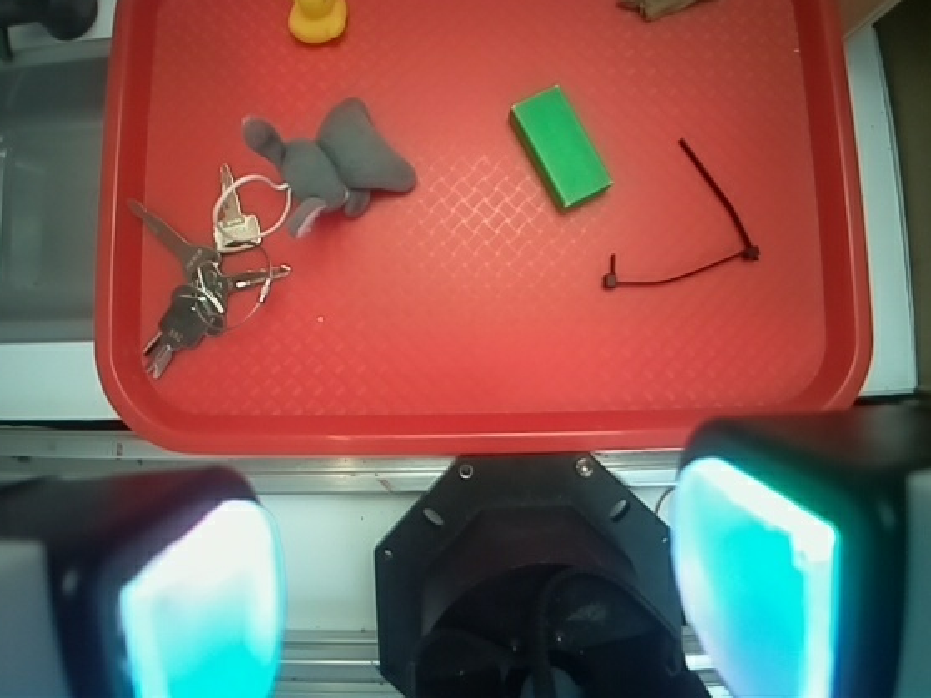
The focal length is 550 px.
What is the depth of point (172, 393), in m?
0.28
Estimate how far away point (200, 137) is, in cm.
29.3
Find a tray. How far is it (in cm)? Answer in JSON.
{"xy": [475, 422], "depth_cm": 27.8}
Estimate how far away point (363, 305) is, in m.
0.29
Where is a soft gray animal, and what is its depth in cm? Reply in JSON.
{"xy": [328, 162], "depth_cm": 25.8}
